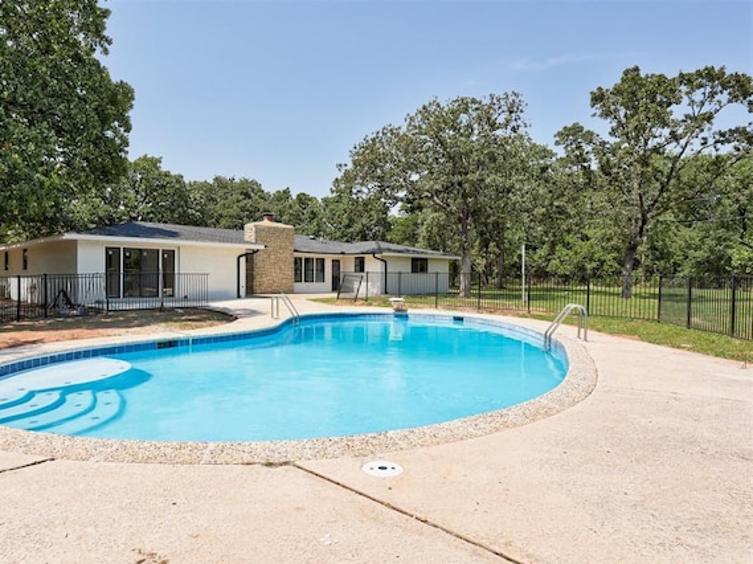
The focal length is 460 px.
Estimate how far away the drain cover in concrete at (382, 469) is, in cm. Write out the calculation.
Edge pixels: (362, 465), (402, 471)
Actual span ≈ 29.1 cm
Span in pixels = √((402 − 362)² + (471 − 465)²) = 40 px
Distance from the camera = focal length × actual span / span in pixels = 460 × 29.1 / 40 = 334.6 cm
